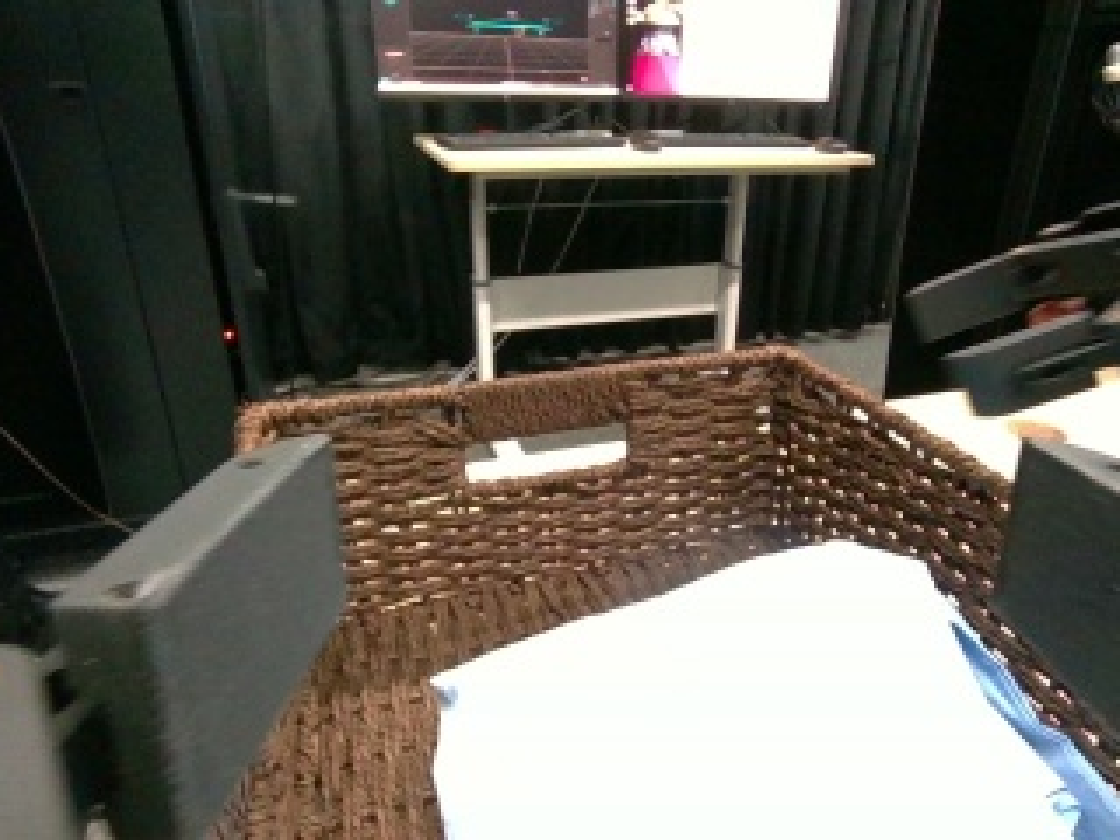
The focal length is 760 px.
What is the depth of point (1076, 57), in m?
1.520
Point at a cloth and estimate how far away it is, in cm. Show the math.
Pixel: (736, 698)
Endpoints: (442, 691), (1020, 691)
Size in pixels = 1020 - 442 = 578 px
Real size ~ 20.8 cm
Distance = focal length * real size / size in pixels = 760 * 20.8 / 578 = 27.3 cm
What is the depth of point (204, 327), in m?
1.375
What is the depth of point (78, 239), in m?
1.242
